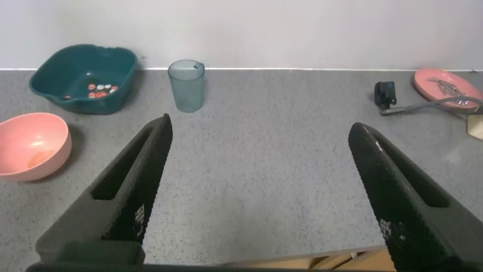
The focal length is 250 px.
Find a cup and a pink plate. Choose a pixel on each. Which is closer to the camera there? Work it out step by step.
Cup: at (186, 85), depth ≈ 55.9 cm
Pink plate: at (445, 83), depth ≈ 80.5 cm
Compare the depths: 55.9 < 80.5
Closer to the camera: cup
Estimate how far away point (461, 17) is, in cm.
72.8
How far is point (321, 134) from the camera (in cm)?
63.0
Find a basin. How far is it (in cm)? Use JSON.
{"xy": [53, 72], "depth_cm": 59.7}
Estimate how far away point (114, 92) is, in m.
0.546
